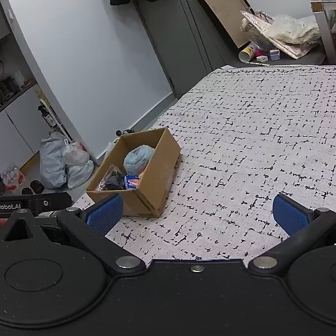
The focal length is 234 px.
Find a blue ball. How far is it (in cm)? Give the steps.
Location: (139, 156)
Edges: (126, 175), (146, 145)
Apparent span = √((146 - 126)² + (175 - 145)²) = 36 px
Real span ≈ 8.9 cm
Distance = focal length × real span / apparent span = 234 × 8.9 / 36 = 57.8 cm
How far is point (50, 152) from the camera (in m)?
1.464
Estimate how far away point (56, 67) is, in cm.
125.0
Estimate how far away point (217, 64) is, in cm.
157.0
